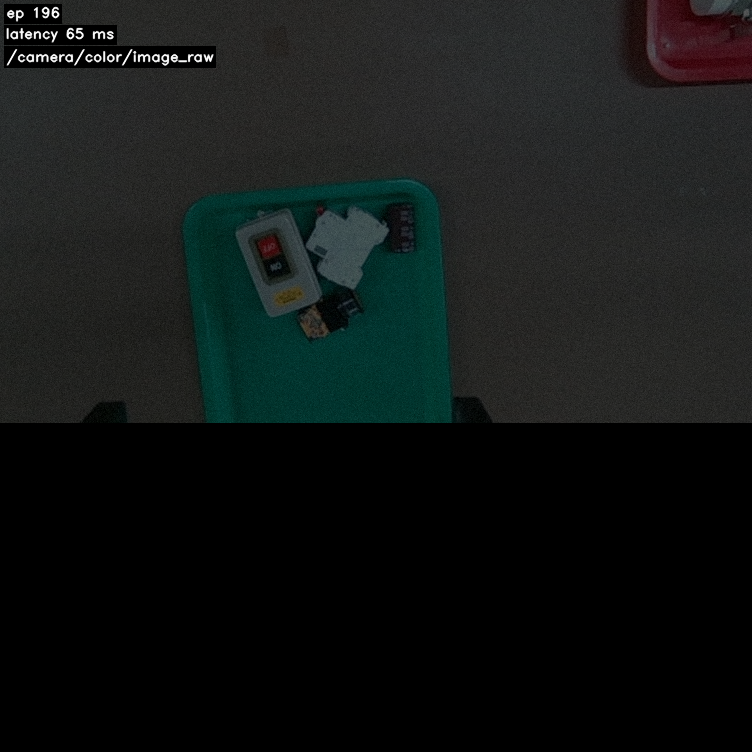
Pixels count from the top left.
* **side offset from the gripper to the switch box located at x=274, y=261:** 4 cm to the left
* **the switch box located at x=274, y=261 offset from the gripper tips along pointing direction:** 38 cm
